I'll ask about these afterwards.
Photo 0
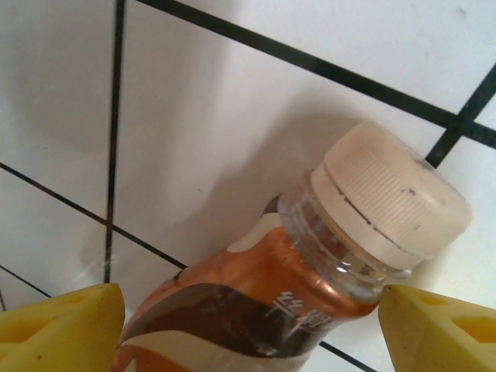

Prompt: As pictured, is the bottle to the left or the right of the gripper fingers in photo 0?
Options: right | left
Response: right

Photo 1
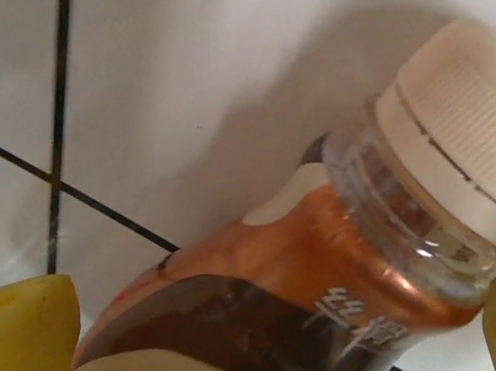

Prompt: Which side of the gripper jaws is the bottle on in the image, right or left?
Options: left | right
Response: right

